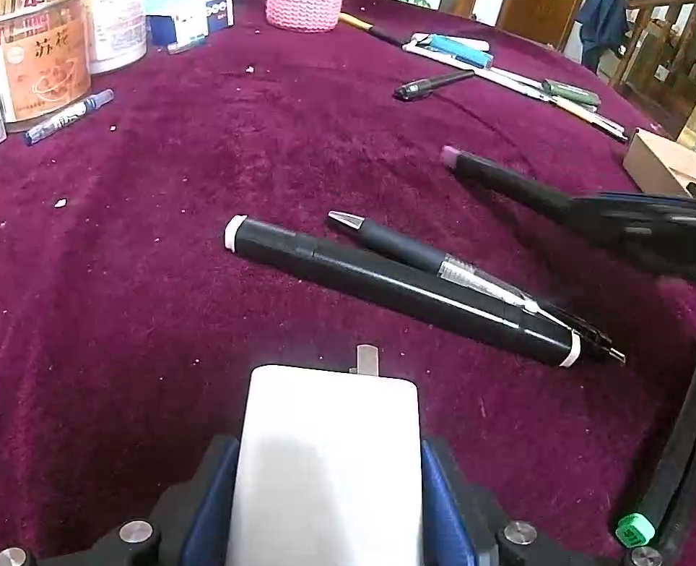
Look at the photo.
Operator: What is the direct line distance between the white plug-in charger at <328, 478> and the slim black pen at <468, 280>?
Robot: Approx. 10.8 cm
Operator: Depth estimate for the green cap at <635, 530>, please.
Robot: Approx. 10.9 cm
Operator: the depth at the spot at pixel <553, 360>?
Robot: Approx. 16.0 cm
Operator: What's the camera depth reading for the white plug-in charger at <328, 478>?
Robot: Approx. 9.6 cm
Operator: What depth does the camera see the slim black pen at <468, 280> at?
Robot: Approx. 17.7 cm
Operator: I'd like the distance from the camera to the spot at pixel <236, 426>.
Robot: Approx. 12.6 cm
